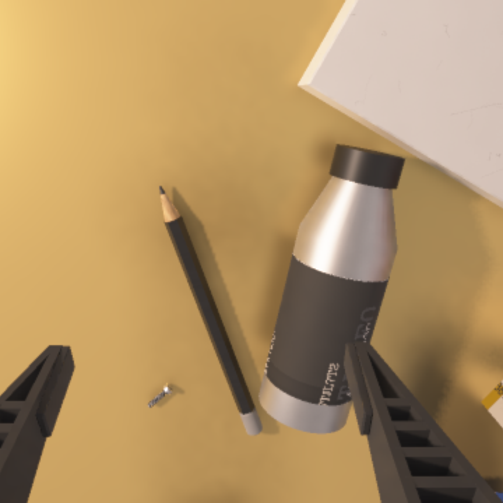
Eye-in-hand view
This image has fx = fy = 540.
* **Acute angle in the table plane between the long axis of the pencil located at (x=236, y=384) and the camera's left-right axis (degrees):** 71
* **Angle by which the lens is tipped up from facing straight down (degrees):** 17
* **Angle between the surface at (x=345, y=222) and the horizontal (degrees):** 30
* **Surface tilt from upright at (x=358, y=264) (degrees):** 87
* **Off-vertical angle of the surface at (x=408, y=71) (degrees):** 90
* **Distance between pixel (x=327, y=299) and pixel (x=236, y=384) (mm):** 80
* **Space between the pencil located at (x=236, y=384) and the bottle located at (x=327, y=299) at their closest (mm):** 10
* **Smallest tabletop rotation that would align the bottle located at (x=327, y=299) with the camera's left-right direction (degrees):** 78
